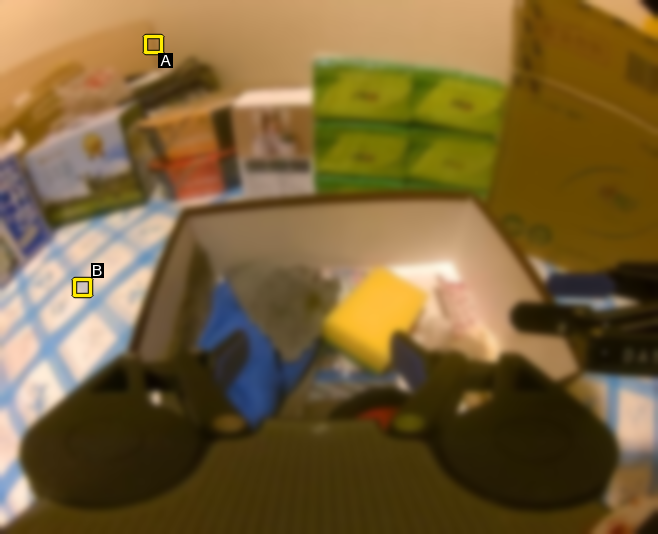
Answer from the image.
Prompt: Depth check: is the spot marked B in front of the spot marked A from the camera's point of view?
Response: yes

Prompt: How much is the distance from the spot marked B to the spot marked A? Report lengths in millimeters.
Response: 1457 mm

